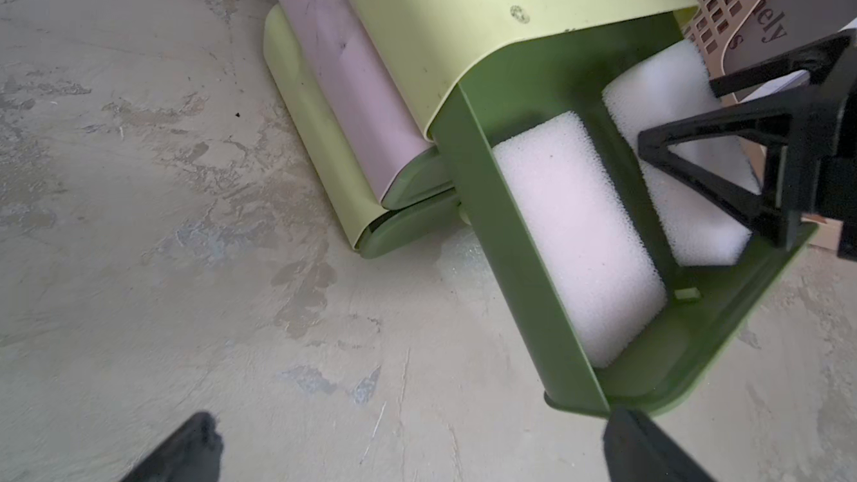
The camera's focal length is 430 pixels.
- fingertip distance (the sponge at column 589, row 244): 0.15 m
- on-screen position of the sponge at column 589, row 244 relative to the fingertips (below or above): above
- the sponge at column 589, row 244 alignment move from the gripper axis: right: 0.09 m, down: 0.03 m
